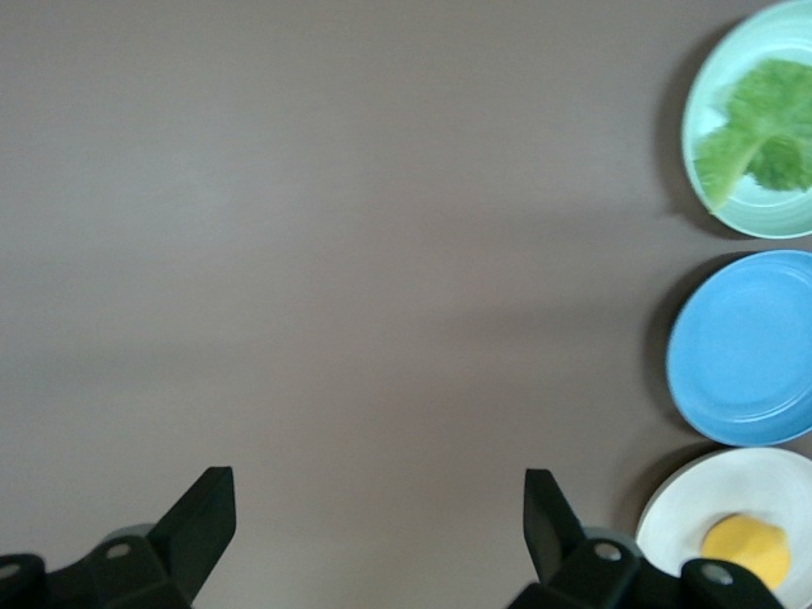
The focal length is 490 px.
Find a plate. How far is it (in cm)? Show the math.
Pixel: (740, 343)
Endpoints: (739, 260), (739, 445)
Span in the image = 445 - 260 = 185 px
Actual span ~ 18.8 cm
Distance = focal length * actual span / span in the image = 490 * 18.8 / 185 = 49.8 cm
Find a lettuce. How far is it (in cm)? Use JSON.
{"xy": [763, 142], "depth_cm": 43.1}
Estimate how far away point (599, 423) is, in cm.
50.4
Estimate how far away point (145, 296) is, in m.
0.462
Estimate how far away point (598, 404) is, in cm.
50.0
